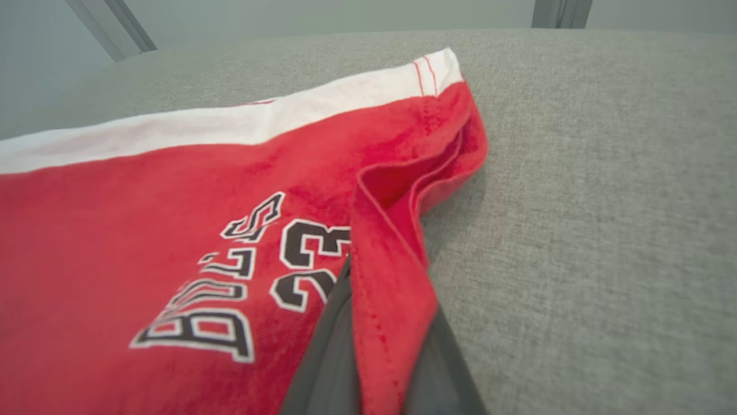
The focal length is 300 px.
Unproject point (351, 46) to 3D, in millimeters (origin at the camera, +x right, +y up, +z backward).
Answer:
(-13, 128, -238)

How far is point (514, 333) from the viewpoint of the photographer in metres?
0.083

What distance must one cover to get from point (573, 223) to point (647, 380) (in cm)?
4.7

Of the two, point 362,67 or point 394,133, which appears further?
point 362,67

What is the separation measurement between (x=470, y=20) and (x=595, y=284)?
0.505 m

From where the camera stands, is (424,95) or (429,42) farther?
(429,42)

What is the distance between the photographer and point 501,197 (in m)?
0.111

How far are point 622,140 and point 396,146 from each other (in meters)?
0.090

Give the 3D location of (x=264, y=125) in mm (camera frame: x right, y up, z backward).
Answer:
(-49, 39, -142)

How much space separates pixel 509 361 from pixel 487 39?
0.199m

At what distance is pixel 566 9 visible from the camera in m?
0.405

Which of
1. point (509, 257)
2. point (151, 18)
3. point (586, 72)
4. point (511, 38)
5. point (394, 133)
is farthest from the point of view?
point (151, 18)

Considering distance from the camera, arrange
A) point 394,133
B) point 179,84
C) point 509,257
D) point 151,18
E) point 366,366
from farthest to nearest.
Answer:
point 151,18 > point 179,84 > point 394,133 > point 509,257 > point 366,366

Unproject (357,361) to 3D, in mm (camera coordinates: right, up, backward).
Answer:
(-2, -32, -62)

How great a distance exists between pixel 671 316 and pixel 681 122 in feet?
0.291

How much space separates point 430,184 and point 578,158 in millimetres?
65

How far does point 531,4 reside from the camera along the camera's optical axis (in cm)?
41.9

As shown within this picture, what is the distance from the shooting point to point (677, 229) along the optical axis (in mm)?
89

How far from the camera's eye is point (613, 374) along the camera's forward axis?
7.2 centimetres

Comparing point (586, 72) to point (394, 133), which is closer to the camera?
point (394, 133)

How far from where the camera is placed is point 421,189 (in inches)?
3.80

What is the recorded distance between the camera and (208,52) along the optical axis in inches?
12.25

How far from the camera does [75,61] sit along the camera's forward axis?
66.6cm
